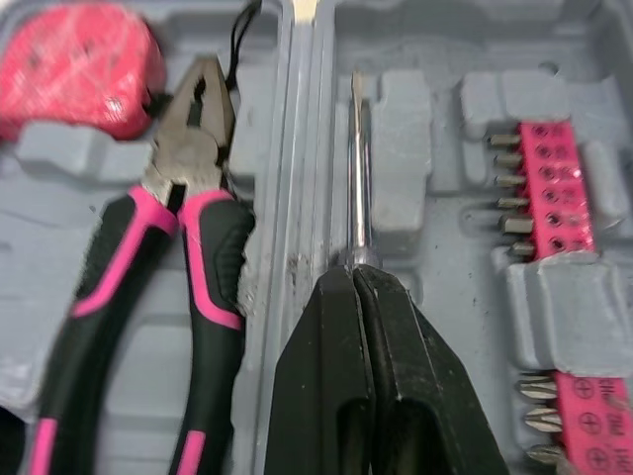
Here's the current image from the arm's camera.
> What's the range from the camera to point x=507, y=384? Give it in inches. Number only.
4.2
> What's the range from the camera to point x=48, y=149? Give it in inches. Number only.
5.2
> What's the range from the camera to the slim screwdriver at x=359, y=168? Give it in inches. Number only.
4.9
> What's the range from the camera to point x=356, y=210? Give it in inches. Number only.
4.7
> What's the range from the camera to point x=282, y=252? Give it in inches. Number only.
4.3
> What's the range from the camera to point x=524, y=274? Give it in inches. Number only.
4.3
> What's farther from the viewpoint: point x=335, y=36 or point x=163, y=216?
point x=335, y=36
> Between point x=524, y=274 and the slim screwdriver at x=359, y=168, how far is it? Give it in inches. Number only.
2.2
